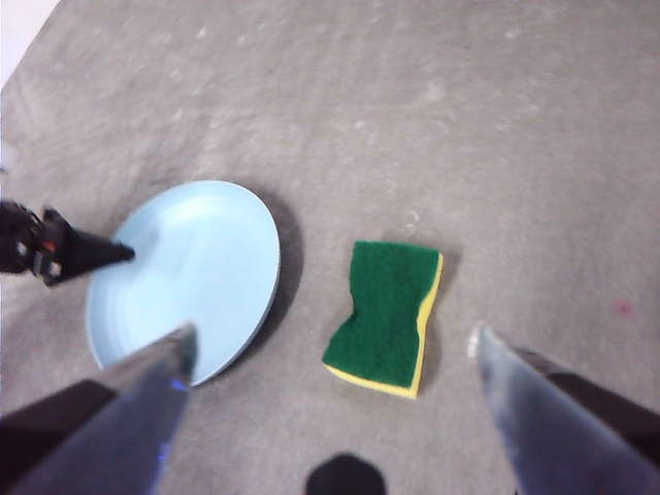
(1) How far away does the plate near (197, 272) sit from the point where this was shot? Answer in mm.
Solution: The plate near (197, 272) sits about 441 mm away.
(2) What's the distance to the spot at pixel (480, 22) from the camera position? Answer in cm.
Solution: Depth: 44.8 cm.
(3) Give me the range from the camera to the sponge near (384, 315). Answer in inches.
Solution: Roughly 12.7 in from the viewpoint.
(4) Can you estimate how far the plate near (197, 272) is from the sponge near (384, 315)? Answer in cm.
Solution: Around 20.4 cm, point to point.
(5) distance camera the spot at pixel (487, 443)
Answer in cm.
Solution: Roughly 29.6 cm from the viewpoint.
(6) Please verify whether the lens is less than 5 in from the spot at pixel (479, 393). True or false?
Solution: False.
